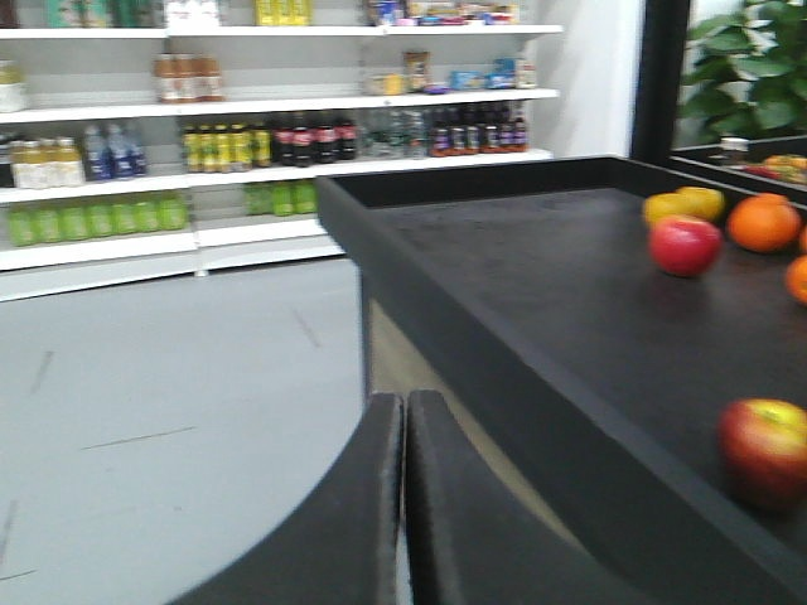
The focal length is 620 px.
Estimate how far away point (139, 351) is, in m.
2.133
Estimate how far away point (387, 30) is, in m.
2.790
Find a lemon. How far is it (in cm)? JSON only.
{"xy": [708, 201], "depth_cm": 113.8}
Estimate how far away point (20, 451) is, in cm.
163.1
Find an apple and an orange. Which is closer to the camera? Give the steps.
Apple: at (760, 431), depth ≈ 47.0 cm
Orange: at (763, 223), depth ≈ 101.7 cm
Comparison: 47.0 < 101.7
Closer: apple
